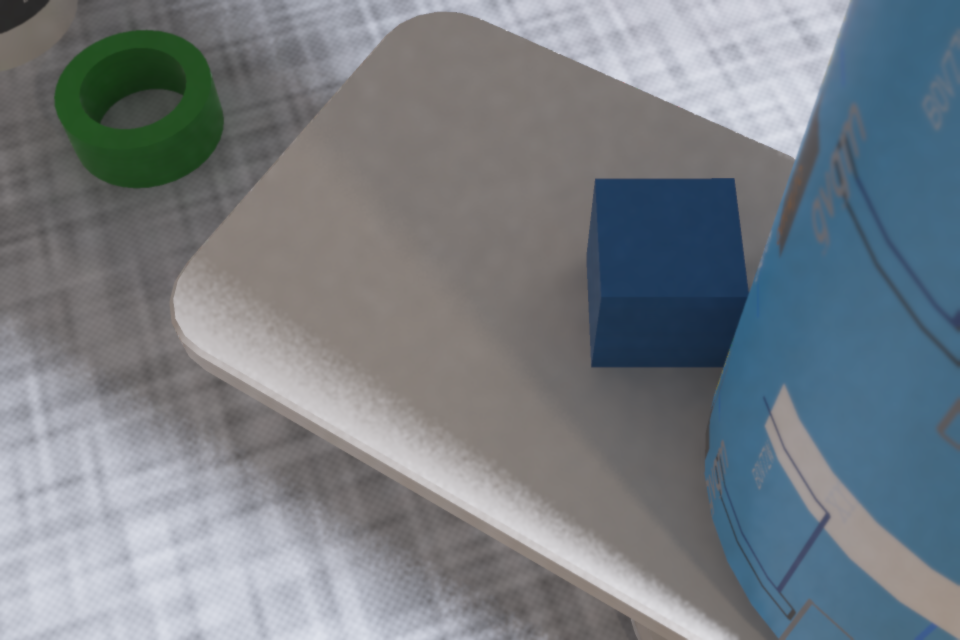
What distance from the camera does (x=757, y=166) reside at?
9.58 inches

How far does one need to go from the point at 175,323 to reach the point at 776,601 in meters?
0.121

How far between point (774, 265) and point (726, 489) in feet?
0.157

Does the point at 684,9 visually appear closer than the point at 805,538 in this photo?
No

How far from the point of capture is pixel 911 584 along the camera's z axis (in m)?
0.144

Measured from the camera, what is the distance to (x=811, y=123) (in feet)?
0.459

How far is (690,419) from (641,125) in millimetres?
68

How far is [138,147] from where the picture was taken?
0.345 metres

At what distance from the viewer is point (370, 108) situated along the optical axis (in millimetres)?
253

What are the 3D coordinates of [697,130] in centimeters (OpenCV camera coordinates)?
(4.6, -4.0, 24.8)

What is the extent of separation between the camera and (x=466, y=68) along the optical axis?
0.846ft

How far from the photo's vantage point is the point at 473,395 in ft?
0.715

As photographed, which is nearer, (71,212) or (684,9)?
(71,212)

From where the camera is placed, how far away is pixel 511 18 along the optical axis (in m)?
0.395

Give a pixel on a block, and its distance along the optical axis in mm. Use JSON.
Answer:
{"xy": [664, 272], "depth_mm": 201}

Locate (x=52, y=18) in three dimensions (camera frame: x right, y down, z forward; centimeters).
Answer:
(-13.9, -9.8, 38.6)

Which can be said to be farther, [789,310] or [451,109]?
[451,109]

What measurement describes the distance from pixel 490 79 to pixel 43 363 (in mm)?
159
